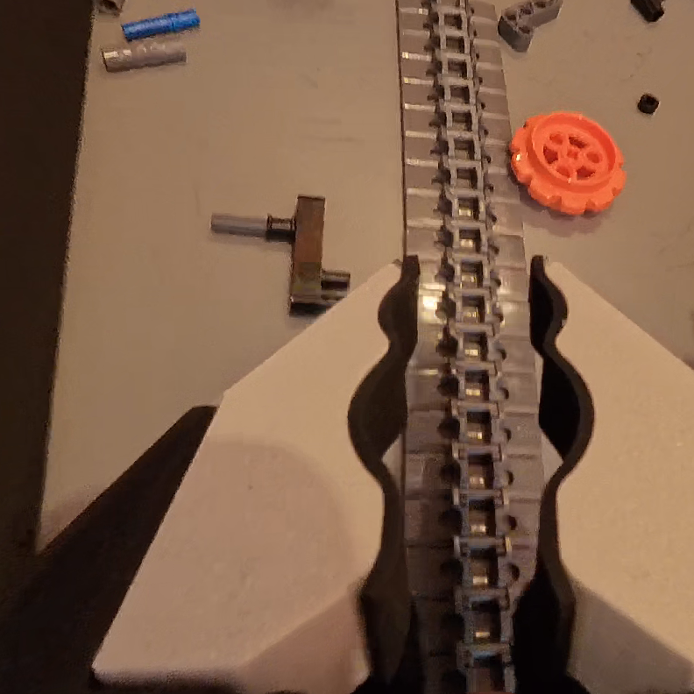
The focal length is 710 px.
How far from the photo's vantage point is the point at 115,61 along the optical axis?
9.19 inches

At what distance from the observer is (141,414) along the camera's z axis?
7.48 inches

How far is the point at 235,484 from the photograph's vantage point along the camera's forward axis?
0.085 meters

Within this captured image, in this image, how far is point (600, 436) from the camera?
0.277 ft

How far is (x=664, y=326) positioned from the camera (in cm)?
21.2

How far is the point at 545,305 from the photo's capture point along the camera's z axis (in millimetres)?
120

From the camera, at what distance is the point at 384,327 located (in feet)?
0.365

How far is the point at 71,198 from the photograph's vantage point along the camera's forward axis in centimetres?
21.1
